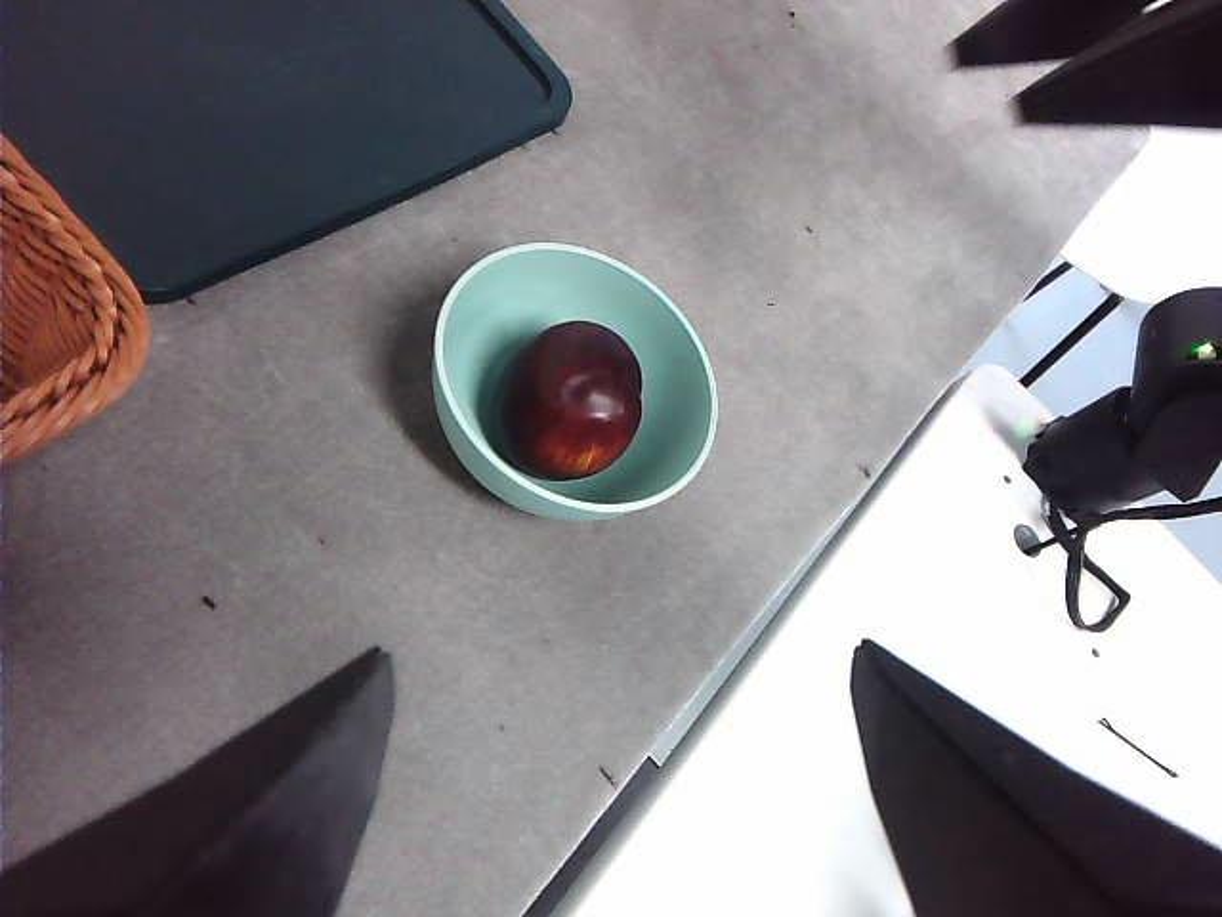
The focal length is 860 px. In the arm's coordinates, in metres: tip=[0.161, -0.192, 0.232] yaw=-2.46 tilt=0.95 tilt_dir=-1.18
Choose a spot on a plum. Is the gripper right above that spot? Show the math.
Plum: at (571, 400)
Where the gripper would land: (390, 850)
Error right in the picture ≈ 0.039 m
Error up in the picture ≈ 0.156 m
Picture right, in the arm's axes = (cos(yaw), sin(yaw)) = (cos(-2.46), sin(-2.46)) = (-0.777, -0.630)
Picture up, in the arm's axes = (-sin(yaw), cos(yaw)) = (0.630, -0.777)
Move = error right × picture right + error up × picture up = 0.039 × (-0.777, -0.630) + 0.156 × (0.630, -0.777) = (0.068, -0.146) m
Goal = tip + move = (0.161, -0.192) + (0.068, -0.146) = (0.229, -0.338) m
Distance to move = √(0.068² + (-0.146)²) = 0.161 m
Lined up (within 0.02 m)? 0.161 ≥ 0.02, so no
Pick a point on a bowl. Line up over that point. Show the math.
Bowl: at (472, 316)
Where the gripper would land: (390, 850)
Error right in the picture ≈ 0.000 m
Error up in the picture ≈ 0.200 m
Picture right, in the arm's axes = (cos(yaw), sin(yaw)) = (cos(-2.46), sin(-2.46)) = (-0.777, -0.630)
Picture up, in the arm's axes = (-sin(yaw), cos(yaw)) = (0.630, -0.777)
Move = error right × picture right + error up × picture up = 0.000 × (-0.777, -0.630) + 0.200 × (0.630, -0.777) = (0.126, -0.155) m
Goal = tip + move = (0.161, -0.192) + (0.126, -0.155) = (0.287, -0.347) m
Distance to move = √(0.126² + (-0.155)²) = 0.200 m
Lined up already (within 0.02 m)? 0.200 ≥ 0.02, so no
